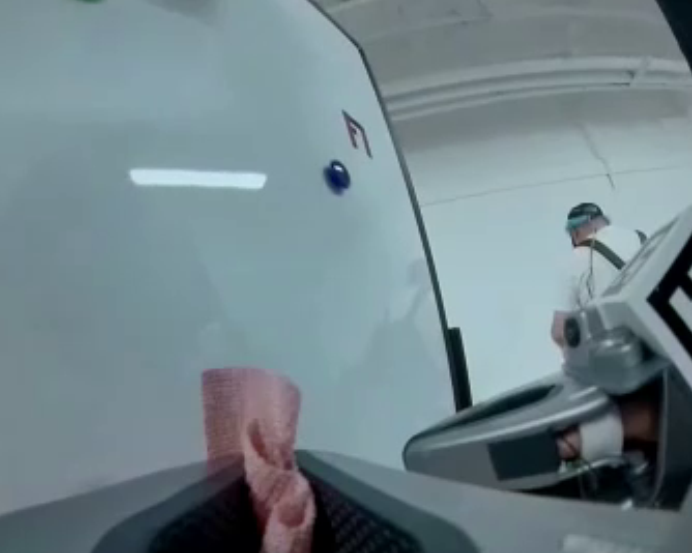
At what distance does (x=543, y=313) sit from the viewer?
2.116 m

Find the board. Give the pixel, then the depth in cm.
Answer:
(7, 293), 7.8 cm

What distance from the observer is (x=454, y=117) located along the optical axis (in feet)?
7.485

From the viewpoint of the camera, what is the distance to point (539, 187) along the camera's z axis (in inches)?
83.98

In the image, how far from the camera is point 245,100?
25.0 centimetres

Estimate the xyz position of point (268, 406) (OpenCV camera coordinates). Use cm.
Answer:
(-2.5, 4.4, 9.8)

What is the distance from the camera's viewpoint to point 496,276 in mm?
2189

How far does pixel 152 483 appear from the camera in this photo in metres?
0.064

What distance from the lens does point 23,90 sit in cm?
9.6

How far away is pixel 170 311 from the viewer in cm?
14.2

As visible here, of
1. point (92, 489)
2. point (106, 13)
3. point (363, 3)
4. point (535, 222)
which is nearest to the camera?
point (92, 489)

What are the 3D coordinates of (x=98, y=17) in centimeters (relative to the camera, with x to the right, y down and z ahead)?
(-16.6, -19.7, 14.5)

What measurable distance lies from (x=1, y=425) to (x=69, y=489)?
0.124ft

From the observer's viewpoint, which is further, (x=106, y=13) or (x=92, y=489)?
(x=106, y=13)

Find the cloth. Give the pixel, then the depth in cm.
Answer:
[270, 514], 7.5 cm

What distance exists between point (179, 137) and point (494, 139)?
8.349 feet

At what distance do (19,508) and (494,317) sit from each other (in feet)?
7.953

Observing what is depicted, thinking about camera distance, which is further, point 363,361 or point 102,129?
point 363,361

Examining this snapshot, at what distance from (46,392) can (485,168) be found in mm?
2564
